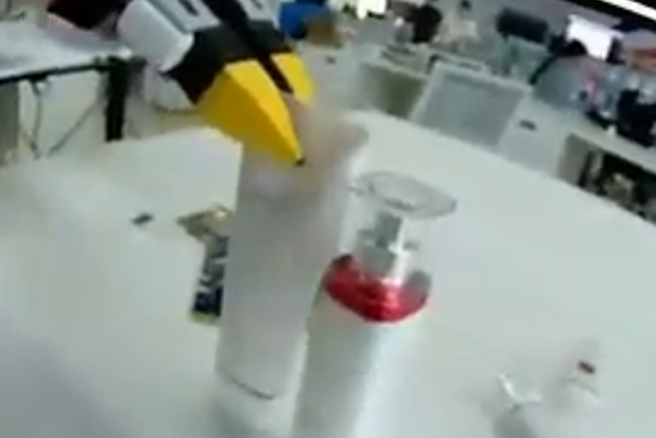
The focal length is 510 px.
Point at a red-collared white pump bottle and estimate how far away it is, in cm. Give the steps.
Position in the image: (375, 290)
Edges: (313, 315), (409, 347)
Size in pixels = √((409 - 313)² + (347 - 315)²) = 101 px
Physical size ≈ 4.3 cm
Depth = focal length · physical size / size in pixels = 510 · 4.3 / 101 = 21.7 cm
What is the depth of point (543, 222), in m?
0.777
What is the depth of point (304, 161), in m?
0.208
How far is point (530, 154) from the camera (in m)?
2.295
